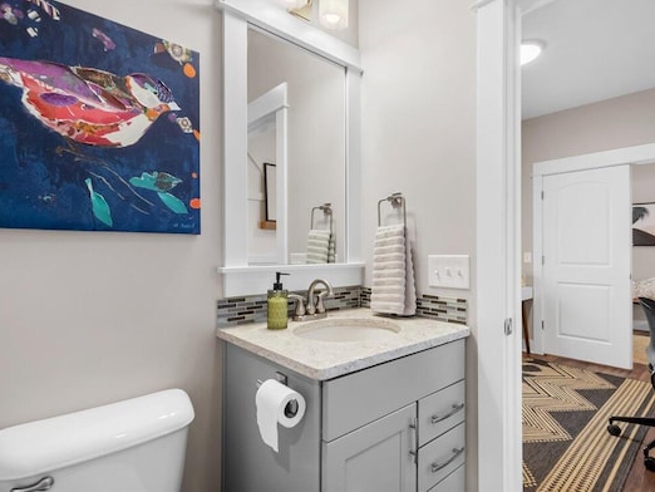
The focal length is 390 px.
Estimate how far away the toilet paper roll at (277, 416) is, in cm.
100.5
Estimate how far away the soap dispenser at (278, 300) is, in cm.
137.9
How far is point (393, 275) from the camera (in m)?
1.592
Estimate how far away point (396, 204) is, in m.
1.684
